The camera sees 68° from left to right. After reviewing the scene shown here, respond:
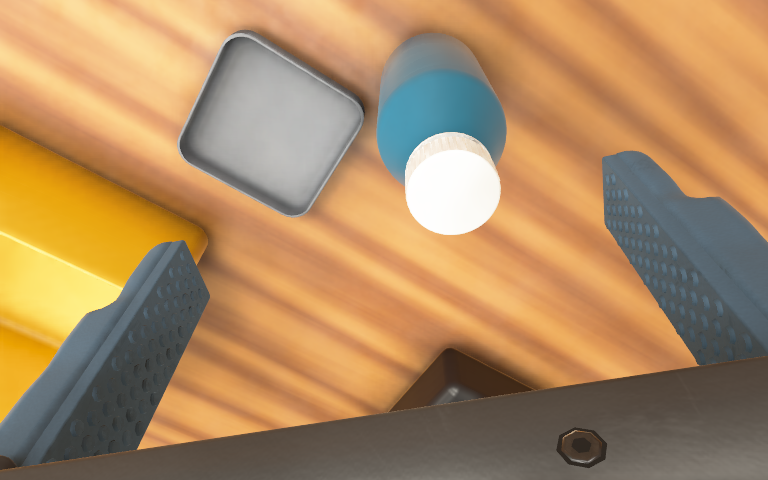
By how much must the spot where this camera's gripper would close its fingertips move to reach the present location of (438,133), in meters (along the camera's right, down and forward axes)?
(0.021, -0.043, 0.090)

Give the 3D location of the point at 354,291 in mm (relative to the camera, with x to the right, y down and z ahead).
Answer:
(-24, 42, 460)

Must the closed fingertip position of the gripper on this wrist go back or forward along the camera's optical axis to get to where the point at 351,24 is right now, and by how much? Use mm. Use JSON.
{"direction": "forward", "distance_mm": 204}

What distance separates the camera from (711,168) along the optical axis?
1.316 ft

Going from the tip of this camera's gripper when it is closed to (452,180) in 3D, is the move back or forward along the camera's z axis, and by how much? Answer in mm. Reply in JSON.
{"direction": "forward", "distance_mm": 70}

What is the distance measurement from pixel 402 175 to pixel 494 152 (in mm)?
44

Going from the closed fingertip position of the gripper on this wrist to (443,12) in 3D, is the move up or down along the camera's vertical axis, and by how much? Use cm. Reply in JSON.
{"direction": "up", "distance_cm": 13.9}

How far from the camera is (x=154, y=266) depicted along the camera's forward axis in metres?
0.143

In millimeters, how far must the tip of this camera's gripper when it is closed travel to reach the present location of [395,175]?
133

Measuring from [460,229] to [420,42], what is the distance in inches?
5.89

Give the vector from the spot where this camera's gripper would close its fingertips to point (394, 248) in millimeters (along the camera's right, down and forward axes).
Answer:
(6, 9, 286)

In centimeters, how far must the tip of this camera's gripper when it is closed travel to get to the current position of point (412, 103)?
12.5

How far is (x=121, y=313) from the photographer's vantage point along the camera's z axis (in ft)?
0.414

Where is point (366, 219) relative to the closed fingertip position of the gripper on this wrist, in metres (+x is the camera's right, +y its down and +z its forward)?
(-0.015, -0.013, 0.274)

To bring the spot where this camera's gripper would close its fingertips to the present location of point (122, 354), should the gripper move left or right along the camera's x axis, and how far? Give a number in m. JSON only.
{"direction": "left", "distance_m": 0.057}

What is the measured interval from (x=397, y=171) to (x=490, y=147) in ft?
0.150

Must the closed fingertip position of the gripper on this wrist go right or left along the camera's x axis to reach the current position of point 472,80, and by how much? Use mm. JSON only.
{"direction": "right", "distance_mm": 40}

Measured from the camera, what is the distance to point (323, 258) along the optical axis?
444 millimetres

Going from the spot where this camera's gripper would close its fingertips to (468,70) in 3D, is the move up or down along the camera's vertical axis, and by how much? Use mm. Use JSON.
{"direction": "up", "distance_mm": 81}

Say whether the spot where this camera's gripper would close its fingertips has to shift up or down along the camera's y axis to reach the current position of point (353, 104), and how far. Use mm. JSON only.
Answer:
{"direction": "up", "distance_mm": 89}
